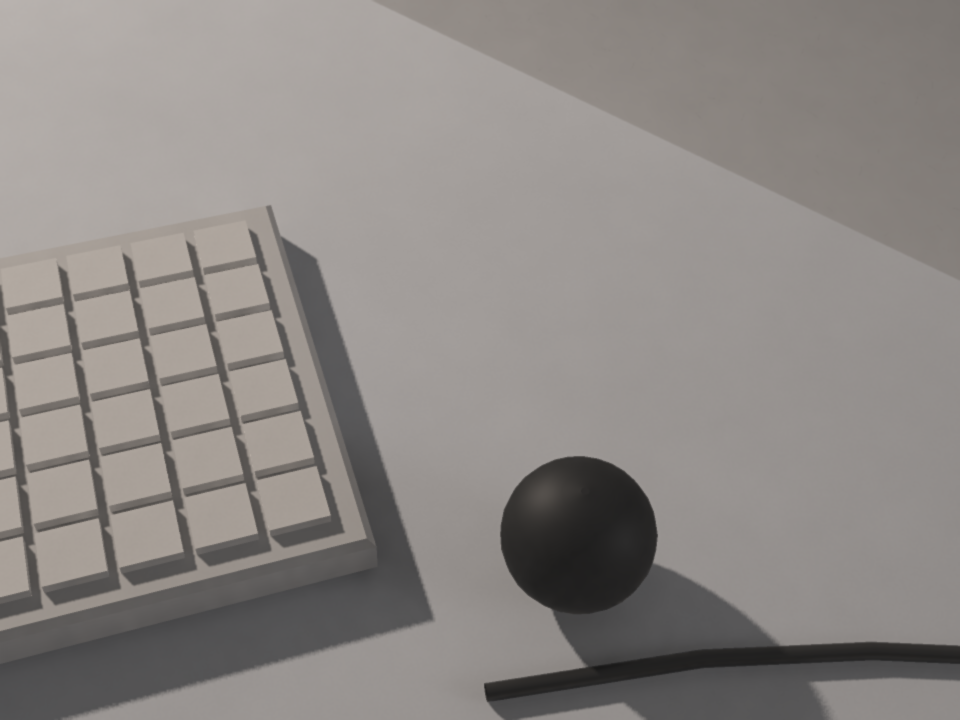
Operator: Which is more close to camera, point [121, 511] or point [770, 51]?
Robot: It looks like point [121, 511] is nearer.
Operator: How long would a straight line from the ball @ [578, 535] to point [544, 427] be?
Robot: They're about 0.069 m apart.
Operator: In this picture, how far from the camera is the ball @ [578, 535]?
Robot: Roughly 0.325 m from the viewpoint.
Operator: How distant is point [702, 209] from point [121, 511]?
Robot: Straight line: 0.212 m.
